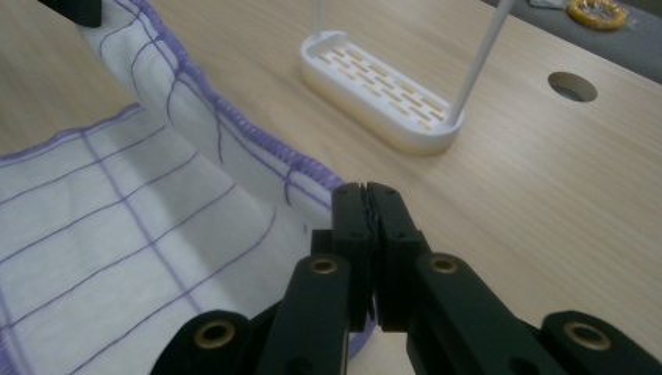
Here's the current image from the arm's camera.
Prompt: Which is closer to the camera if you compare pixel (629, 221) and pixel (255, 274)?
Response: pixel (255, 274)

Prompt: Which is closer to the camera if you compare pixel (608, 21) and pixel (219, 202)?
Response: pixel (219, 202)

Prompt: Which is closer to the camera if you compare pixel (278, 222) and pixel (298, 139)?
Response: pixel (278, 222)

